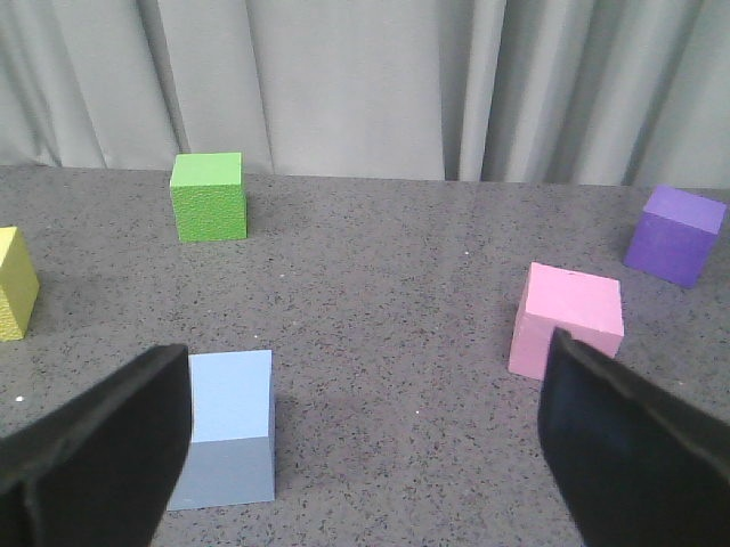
> What's the distance to pixel [138, 347] from the camera position (centimetres)?
41.6 cm.
> What's the distance to pixel [81, 98] from the camera position (centimetres)?
59.2 cm.
> What's the distance to pixel [469, 72] from the camera position (centimetres)?
58.6 cm.
> What's the distance to pixel [426, 91] from the camera position (centimetres)?
58.6 cm.
> What's the distance to pixel [478, 233] from the camera position (centimetres)?
55.6 cm.
> What's the distance to pixel [688, 527] from the camera position (centimetres)?
6.9 cm.
